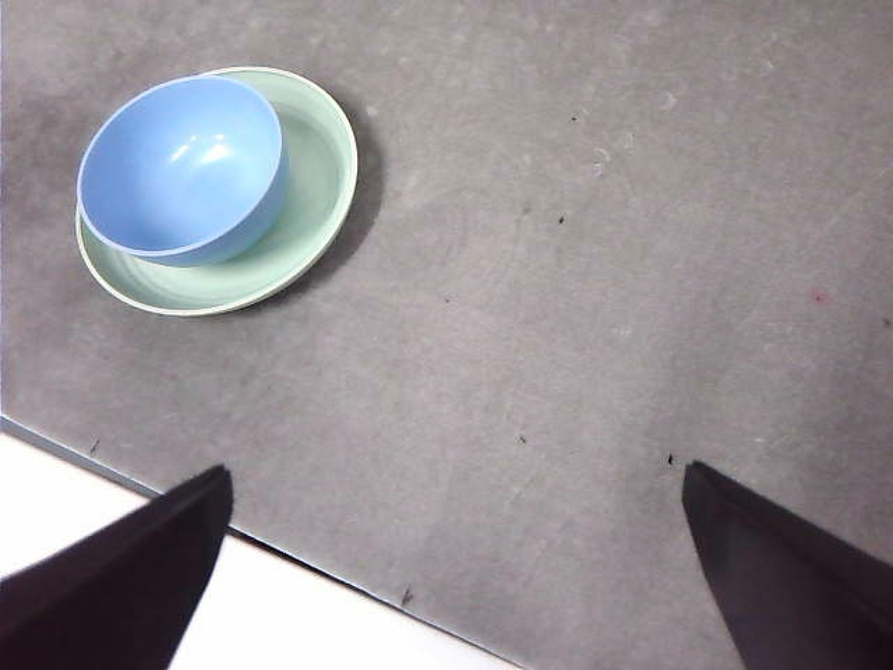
(1) Is the strip of image to the left of the blue bowl at pixel (184, 173) narrower than the strip to its right?
Solution: yes
(2) To look directly at the blue bowl at pixel (184, 173), should a person facing the camera head-on turn left or right?
Solution: right
